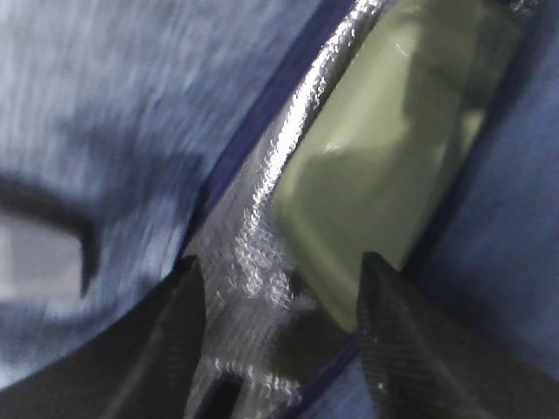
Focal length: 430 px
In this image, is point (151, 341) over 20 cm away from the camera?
No

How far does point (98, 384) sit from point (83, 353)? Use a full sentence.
The vector from point (83, 353) to point (98, 384) has a length of 1.3 cm.

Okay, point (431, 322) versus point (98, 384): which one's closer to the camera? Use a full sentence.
Of point (431, 322) and point (98, 384), the camera is closer to point (98, 384).

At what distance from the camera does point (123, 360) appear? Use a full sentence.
Along the camera's viewing axis, point (123, 360) is 7.1 cm out.

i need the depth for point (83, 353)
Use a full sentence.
Along the camera's viewing axis, point (83, 353) is 7.5 cm out.

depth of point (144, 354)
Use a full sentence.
The depth at point (144, 354) is 7.4 cm.

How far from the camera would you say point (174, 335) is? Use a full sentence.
The range from the camera to point (174, 335) is 9.1 cm.

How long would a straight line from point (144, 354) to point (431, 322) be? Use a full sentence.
The distance separating point (144, 354) and point (431, 322) is roughly 5.4 cm.

